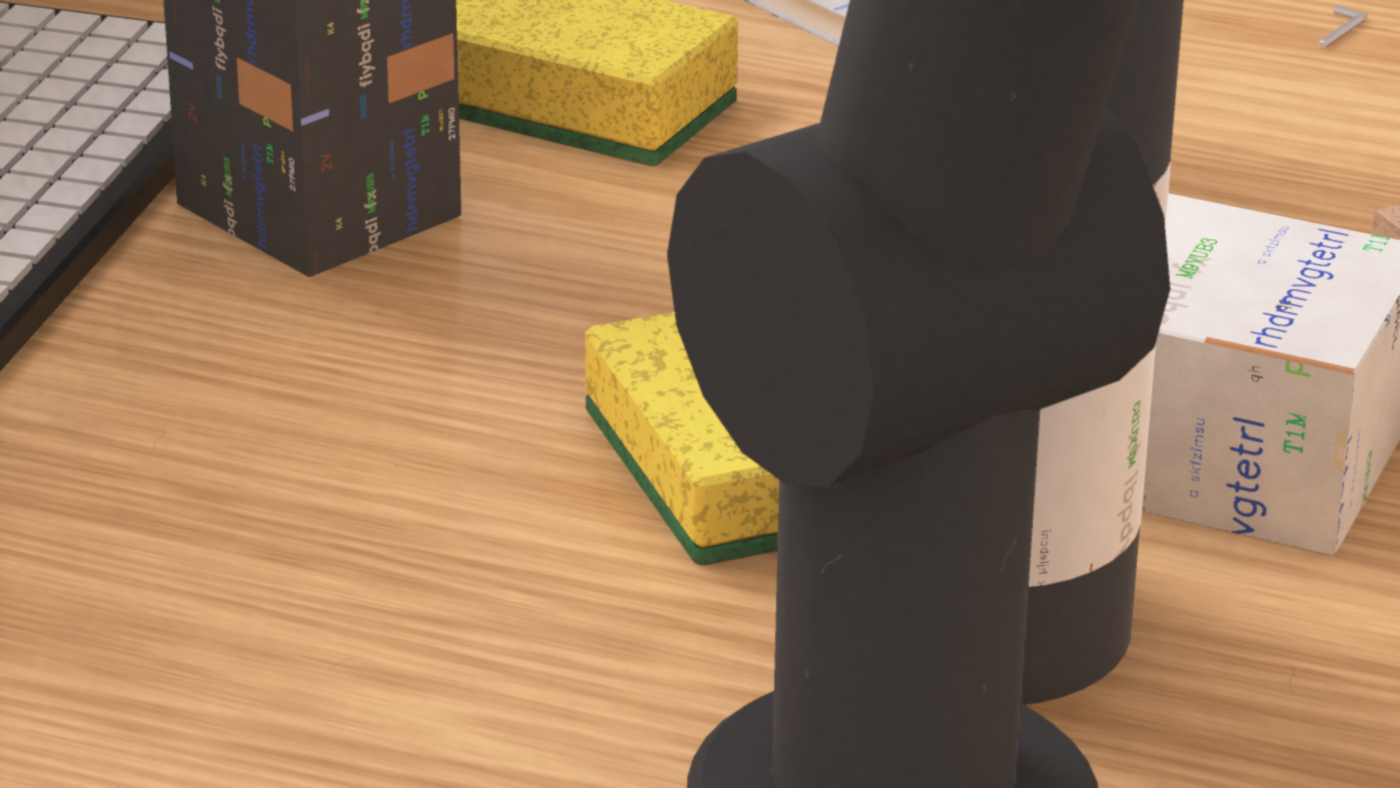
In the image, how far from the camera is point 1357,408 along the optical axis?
109.6cm

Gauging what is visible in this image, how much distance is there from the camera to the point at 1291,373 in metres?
1.090

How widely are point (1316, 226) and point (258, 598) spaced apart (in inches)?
13.81

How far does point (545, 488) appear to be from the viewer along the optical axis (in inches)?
45.01

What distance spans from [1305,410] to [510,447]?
9.81 inches

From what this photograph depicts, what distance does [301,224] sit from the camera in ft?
4.105

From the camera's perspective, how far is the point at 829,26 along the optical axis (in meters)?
1.431

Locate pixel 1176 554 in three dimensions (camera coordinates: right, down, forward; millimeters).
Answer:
(144, 48, 1114)

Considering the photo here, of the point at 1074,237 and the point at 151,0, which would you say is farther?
the point at 151,0

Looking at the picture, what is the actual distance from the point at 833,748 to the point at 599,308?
35.2 centimetres

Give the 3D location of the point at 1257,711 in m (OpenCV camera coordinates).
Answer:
(0.157, 0.090, 1.043)

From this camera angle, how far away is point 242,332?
48.30 inches

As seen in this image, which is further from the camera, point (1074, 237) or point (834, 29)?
point (834, 29)

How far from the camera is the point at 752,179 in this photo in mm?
846

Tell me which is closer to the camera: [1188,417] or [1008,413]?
[1008,413]

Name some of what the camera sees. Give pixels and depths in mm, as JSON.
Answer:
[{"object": "sponge", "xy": [597, 72], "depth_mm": 1329}]

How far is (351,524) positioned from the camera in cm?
112.4

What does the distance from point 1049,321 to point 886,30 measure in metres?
0.087
